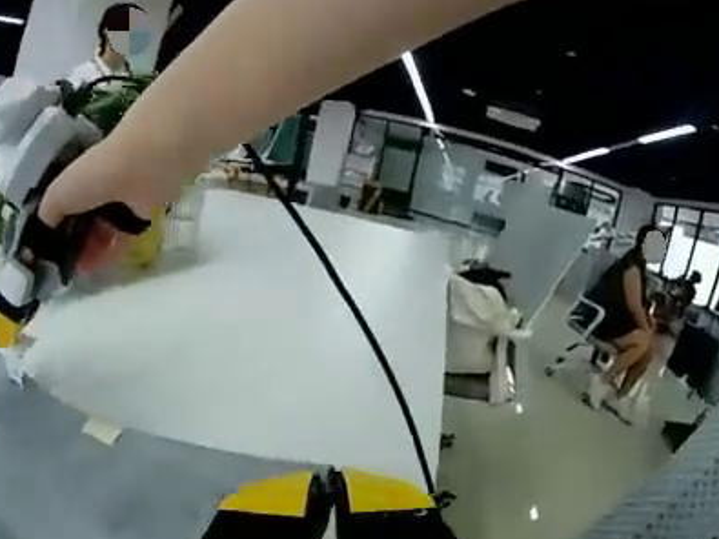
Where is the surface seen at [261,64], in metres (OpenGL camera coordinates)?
(-0.038, 0.083, -0.137)

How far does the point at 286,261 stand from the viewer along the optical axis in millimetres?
704

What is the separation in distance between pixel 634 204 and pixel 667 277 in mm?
1238

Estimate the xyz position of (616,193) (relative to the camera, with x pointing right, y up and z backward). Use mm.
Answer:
(3809, 1179, -4727)

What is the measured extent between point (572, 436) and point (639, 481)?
51.3 cm

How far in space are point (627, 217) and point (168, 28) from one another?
642.4 centimetres

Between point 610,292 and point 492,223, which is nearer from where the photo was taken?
point 610,292

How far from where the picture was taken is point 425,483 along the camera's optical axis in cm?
24.2

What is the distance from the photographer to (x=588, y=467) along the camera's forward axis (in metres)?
1.508

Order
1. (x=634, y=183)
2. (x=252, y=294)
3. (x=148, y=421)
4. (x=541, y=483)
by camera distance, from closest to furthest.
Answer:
(x=148, y=421) → (x=252, y=294) → (x=541, y=483) → (x=634, y=183)

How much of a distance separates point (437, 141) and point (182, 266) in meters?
5.625

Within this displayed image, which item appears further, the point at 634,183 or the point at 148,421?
the point at 634,183

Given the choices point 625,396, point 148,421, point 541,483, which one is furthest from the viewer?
point 625,396

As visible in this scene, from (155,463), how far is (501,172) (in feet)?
19.118

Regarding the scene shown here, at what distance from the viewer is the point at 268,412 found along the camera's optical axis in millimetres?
281

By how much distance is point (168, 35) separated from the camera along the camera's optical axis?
3227 millimetres

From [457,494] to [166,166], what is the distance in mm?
1455

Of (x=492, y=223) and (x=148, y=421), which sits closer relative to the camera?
(x=148, y=421)

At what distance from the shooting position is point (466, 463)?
1.421 metres

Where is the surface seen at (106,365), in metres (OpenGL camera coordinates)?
(-0.217, -0.079, -0.273)

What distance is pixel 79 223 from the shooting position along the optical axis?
20.4 centimetres

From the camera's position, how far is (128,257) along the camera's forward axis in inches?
19.26

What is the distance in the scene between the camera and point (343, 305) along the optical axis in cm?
54.8
